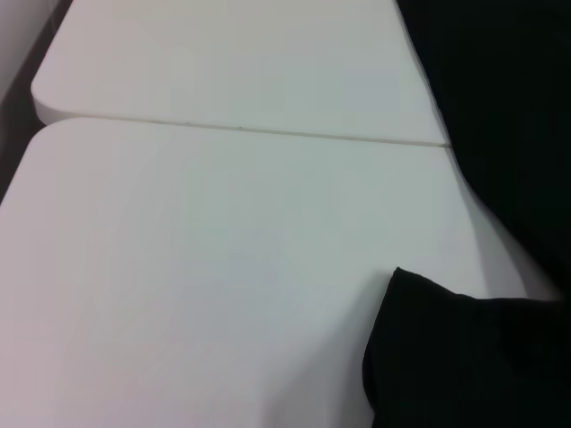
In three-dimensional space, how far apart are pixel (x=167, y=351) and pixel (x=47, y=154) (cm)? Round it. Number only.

15

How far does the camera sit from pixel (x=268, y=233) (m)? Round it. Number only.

0.29

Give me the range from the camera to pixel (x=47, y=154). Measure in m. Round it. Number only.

0.31

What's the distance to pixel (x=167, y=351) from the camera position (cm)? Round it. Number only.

24

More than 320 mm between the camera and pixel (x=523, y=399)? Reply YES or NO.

NO

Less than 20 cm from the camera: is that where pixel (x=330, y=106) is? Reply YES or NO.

NO

